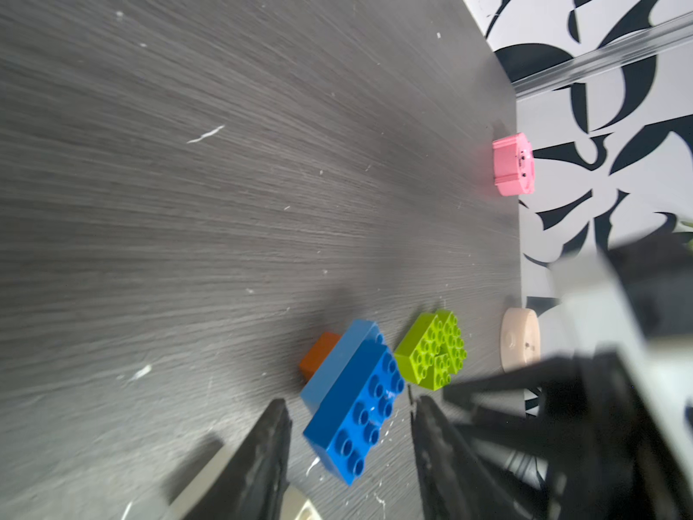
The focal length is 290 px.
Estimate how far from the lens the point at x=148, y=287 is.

approximately 5.4 in

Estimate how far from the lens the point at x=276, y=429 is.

approximately 3.2 in

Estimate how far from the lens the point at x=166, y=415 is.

approximately 5.6 in

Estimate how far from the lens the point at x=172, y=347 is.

approximately 5.7 in

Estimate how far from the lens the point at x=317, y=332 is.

approximately 8.3 in

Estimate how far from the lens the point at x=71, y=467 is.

approximately 4.7 in

